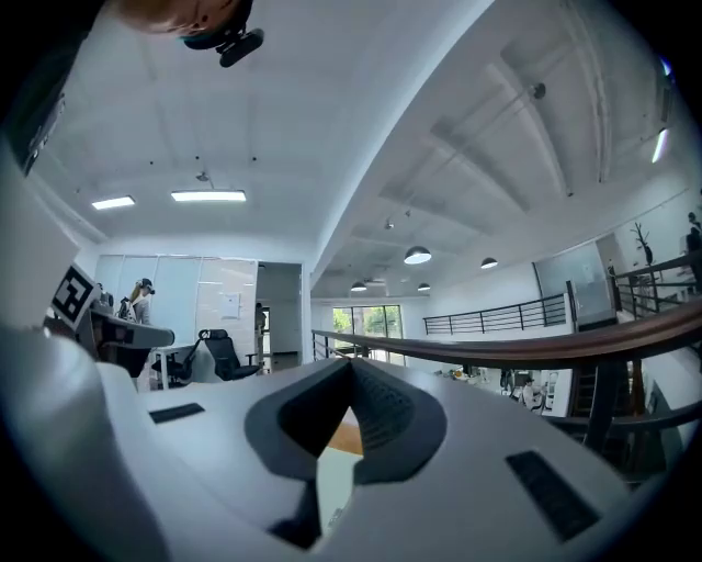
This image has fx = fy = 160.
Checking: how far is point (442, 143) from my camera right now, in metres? 2.07 m
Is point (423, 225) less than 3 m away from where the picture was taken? No
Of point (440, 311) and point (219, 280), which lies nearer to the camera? Point (219, 280)
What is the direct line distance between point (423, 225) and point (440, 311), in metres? 4.47 m
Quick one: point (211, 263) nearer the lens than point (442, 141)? No
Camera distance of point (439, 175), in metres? 2.70 m
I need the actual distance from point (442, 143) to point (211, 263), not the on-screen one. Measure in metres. 4.64 m
